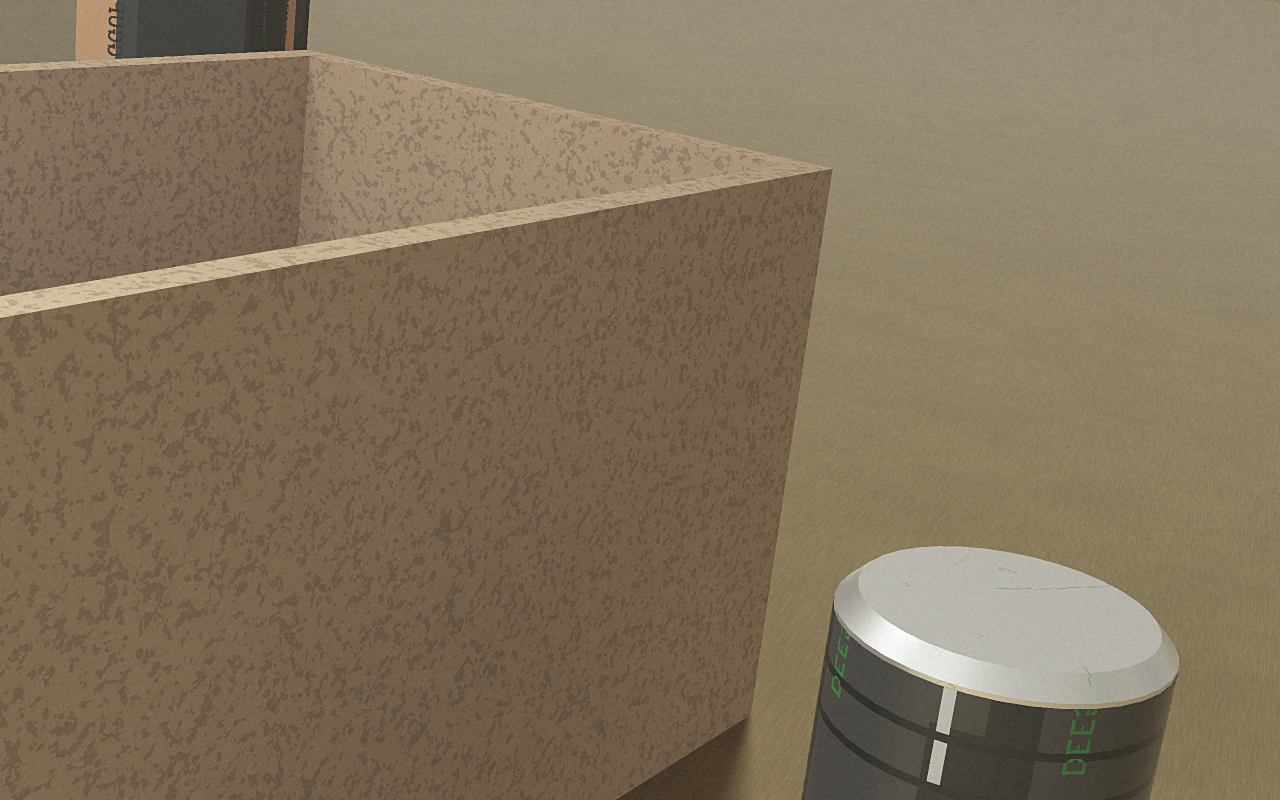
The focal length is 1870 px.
[request] Identify the one closer to the camera: the surface at (161, 523) or the surface at (379, 716).
[reply] The surface at (161, 523)
[request] Verify: the surface at (105, 718) has smaller depth from the camera than the surface at (716, 154). Yes or no?
[reply] Yes
[request] What's the depth to the surface at (7, 796)?
[reply] 325 millimeters
[request] Tell me how much more distant the surface at (997, 32) is than the surface at (278, 457).
[reply] 2533 millimeters
